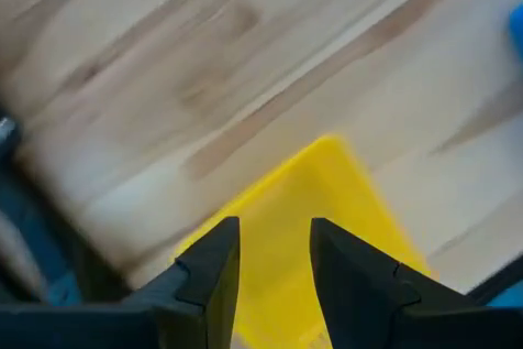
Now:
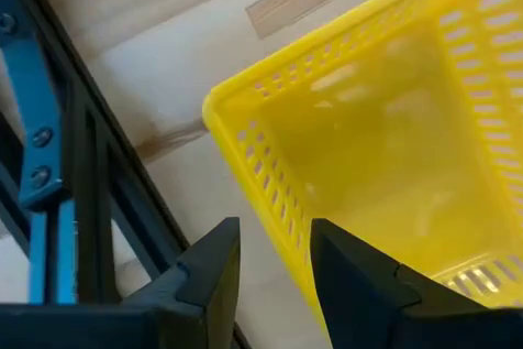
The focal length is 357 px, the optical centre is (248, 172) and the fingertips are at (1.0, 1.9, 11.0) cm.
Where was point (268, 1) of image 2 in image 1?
[196, 157]
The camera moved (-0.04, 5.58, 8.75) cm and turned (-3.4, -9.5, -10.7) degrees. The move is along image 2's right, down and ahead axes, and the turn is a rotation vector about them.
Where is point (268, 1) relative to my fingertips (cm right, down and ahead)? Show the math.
Same point in image 1: (196, 157)
Lens distortion: small
Without the rotation = (196, 157) rotated by (3.4, 9.5, 10.7) degrees = (261, 132)
Disparity in y = 132 - 1 = 131 px
Pixels from centre = 132 - 172 = -40 px
Depth = (focal length * move down - pixels from centre * move ahead) / disparity = (357 * 5.58 - (-40) * 8.75) / 131 = (1992.06 - (-350)) / 131 = 2342.06 / 131 = 17.9 cm
Right of the camera = (x - centre x) * depth / focal length = (268 - 248) * 17.9 / 357 = 1.0 cm
Down from the camera = (y - centre y) * depth / focal length = (1 - 172) * 17.9 / 357 = -8.6 cm
From the fingertips = (right, down, depth) - fingertips = (1.0, -8.6, 17.9) - (1.0, 1.9, 11.0) = (0.0, -10.5, 6.9) cm
If I closed now, would that point be between the fingertips? no
